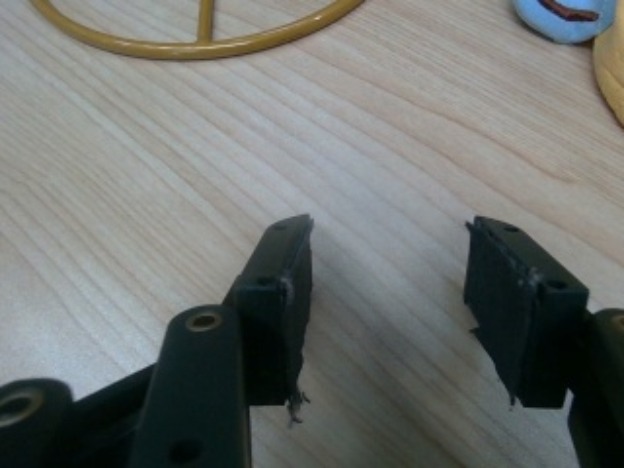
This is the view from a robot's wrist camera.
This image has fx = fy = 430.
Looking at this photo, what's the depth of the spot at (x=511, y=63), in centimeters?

about 14.4 cm

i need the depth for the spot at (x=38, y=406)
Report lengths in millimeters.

about 55 mm

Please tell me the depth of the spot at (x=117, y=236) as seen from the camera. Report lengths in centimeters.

about 12.4 cm

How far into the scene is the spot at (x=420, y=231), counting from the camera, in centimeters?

about 11.7 cm

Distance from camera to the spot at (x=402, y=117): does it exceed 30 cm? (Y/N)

N

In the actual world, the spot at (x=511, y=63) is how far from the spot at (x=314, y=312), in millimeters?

about 112 mm

